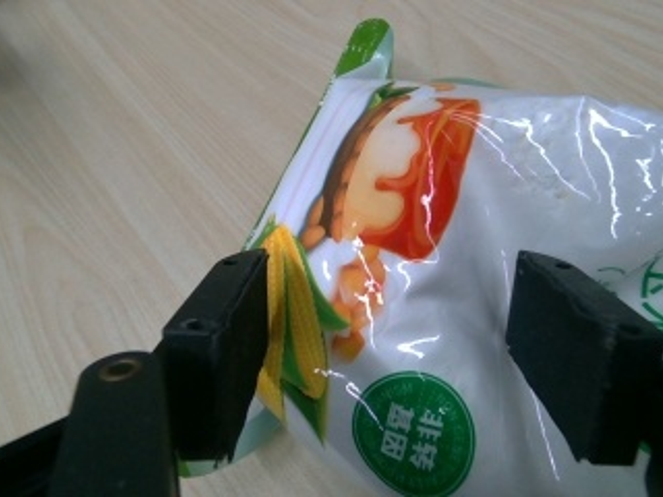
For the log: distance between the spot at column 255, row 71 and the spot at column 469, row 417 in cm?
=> Roughly 17.3 centimeters.
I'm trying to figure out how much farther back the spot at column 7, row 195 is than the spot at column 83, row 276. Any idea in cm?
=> Roughly 3.0 centimeters.
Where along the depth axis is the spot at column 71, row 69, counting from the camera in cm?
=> Roughly 24.0 centimeters.
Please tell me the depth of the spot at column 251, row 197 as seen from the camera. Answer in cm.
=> Roughly 17.7 centimeters.
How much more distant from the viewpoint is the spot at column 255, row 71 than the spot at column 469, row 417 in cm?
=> Roughly 11.5 centimeters.
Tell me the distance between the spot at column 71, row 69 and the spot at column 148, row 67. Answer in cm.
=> Roughly 4.9 centimeters.
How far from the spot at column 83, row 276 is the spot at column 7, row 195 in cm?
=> Roughly 7.0 centimeters.
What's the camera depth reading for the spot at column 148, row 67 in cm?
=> Roughly 22.5 centimeters.
